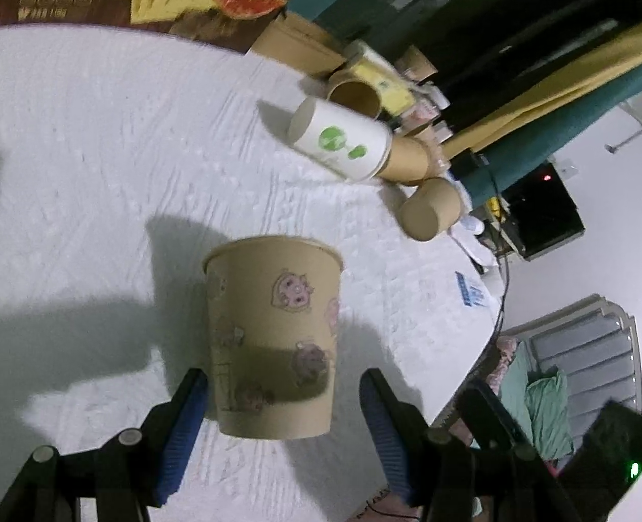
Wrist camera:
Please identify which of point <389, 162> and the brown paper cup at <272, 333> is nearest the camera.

The brown paper cup at <272, 333>.

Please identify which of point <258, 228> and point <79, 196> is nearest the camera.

Point <79, 196>.

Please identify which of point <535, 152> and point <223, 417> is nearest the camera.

Point <223, 417>.

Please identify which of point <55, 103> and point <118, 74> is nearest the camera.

Point <55, 103>.

